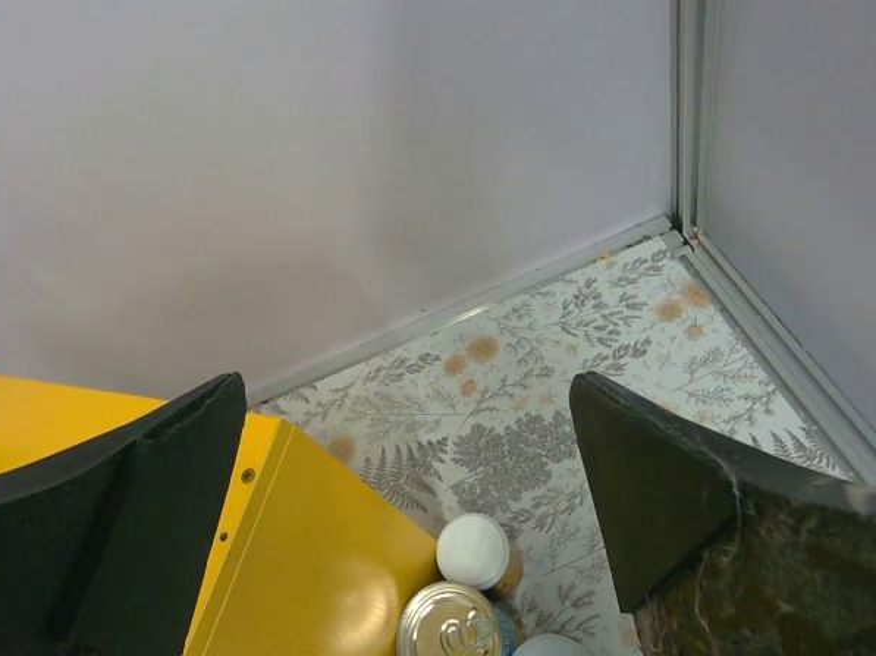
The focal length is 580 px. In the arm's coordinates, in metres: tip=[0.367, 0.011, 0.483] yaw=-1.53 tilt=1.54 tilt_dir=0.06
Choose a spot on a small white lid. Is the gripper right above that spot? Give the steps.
Small white lid: at (473, 549)
Spot straight below the gripper: (602, 642)
Gap right in the picture: about -0.092 m
Gap up in the picture: about 0.068 m
Picture right, in the arm's axes = (cos(yaw), sin(yaw)) = (cos(-1.53), sin(-1.53)) = (0.041, -0.999)
Picture up, in the arm's axes = (-sin(yaw), cos(yaw)) = (0.999, 0.041)
Move = gap right * picture right + gap up * picture up = -0.092 * (0.041, -0.999) + 0.068 * (0.999, 0.041) = (0.064, 0.095) m
Target = tip + move = (0.367, 0.011) + (0.064, 0.095) = (0.431, 0.106) m
Distance to move = sqrt(0.064^2 + 0.095^2) = 0.115 m
Lined up (within 0.02 m)? 0.115 >= 0.02, so no
